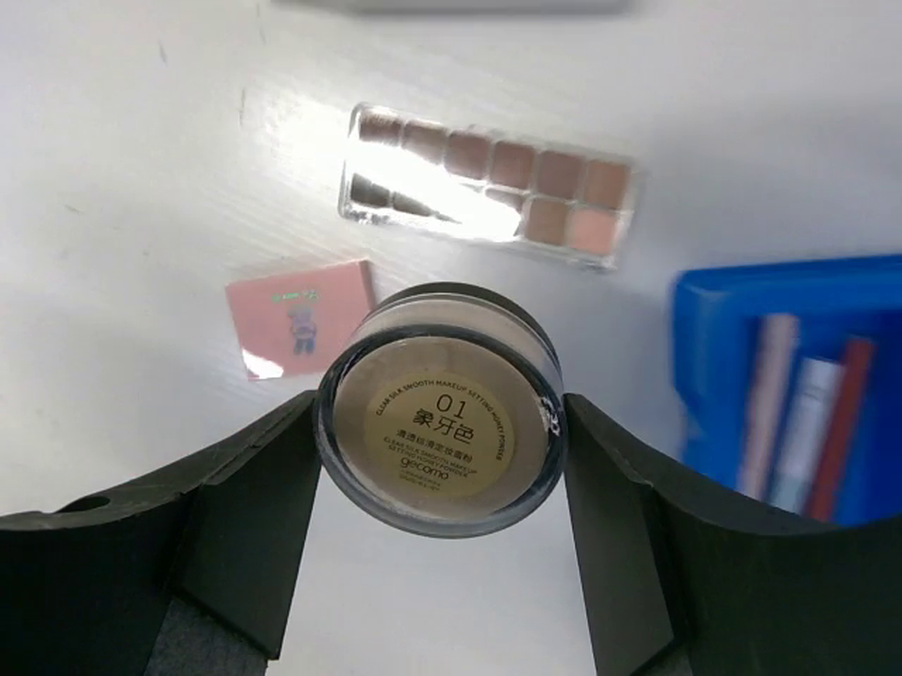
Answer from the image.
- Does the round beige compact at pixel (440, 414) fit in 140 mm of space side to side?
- yes
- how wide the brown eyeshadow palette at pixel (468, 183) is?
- about 50 mm
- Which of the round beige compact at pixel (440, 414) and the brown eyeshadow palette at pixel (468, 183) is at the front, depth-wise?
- the round beige compact
